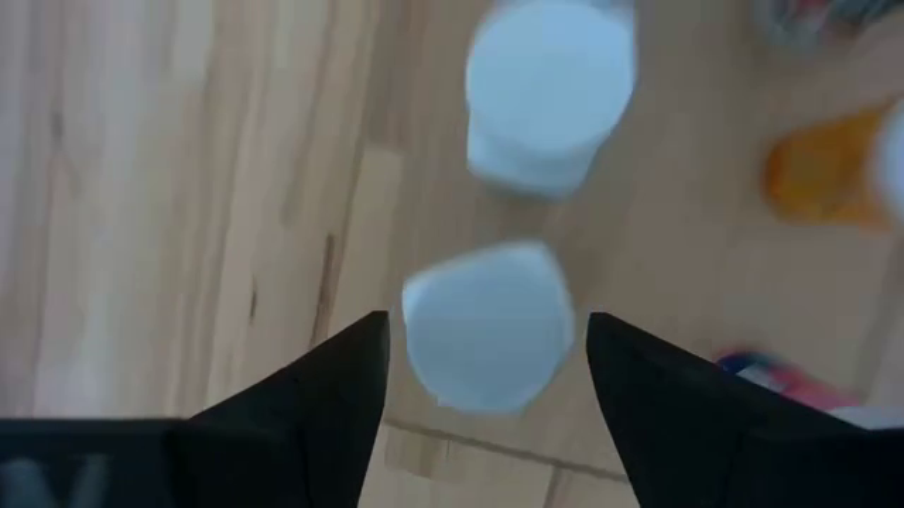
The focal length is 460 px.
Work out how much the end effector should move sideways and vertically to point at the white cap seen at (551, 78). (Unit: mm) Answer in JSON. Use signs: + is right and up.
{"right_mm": 12, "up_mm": 58}
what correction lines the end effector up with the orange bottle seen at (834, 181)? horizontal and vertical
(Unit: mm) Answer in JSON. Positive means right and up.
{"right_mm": 114, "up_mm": 28}
